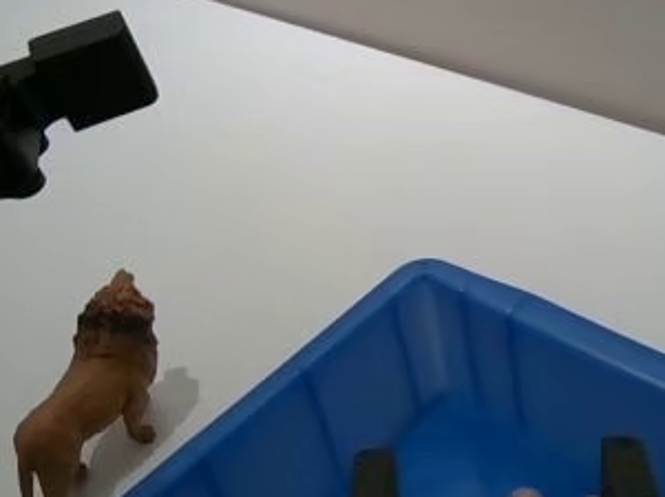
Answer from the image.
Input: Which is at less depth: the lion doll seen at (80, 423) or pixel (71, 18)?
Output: the lion doll seen at (80, 423)
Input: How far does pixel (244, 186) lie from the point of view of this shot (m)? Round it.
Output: 0.56m
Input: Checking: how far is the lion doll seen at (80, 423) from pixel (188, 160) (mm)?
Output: 262mm
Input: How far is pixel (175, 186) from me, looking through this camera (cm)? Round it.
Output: 57cm
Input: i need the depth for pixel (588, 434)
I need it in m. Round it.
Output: 0.32m
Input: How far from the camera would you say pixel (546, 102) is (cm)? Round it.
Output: 56cm
